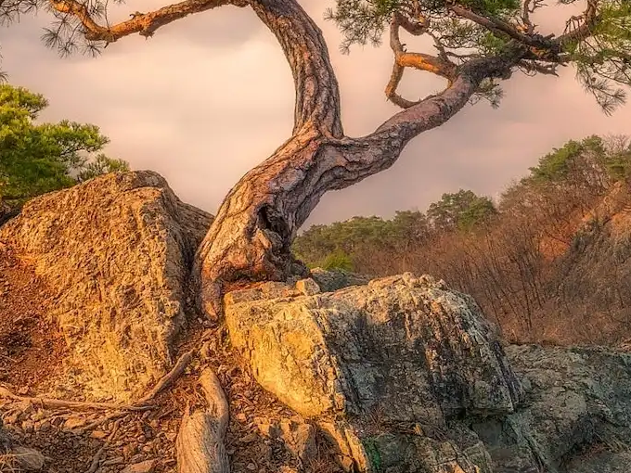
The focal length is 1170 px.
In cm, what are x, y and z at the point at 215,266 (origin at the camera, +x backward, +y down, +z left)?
(-611, 16, 52)

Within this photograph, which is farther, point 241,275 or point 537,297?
point 537,297

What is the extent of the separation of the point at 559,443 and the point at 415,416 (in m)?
1.04

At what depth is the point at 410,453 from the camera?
544cm

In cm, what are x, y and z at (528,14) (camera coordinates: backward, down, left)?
(-740, -141, -135)

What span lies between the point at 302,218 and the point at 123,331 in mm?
1322

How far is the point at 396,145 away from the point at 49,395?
2669mm

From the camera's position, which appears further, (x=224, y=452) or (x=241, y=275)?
(x=241, y=275)

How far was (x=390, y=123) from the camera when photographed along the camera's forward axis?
7.19 meters

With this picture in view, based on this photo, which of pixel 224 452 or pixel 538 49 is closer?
pixel 224 452

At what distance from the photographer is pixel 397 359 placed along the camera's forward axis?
565 centimetres

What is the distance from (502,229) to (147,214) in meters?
30.4

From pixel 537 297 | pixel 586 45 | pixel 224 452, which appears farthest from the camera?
pixel 537 297

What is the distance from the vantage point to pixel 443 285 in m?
6.24

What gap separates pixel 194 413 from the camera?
5347 mm

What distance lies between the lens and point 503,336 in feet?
25.9

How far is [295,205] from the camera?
656cm

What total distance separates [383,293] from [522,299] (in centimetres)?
2633

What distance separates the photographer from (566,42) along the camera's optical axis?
7619 mm

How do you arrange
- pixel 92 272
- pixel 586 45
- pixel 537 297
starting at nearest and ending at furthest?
pixel 92 272 < pixel 586 45 < pixel 537 297

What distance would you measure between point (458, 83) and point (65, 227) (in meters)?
2.82

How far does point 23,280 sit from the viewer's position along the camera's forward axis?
6.33 meters

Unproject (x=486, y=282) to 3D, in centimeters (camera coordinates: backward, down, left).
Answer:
(-3231, 125, -470)
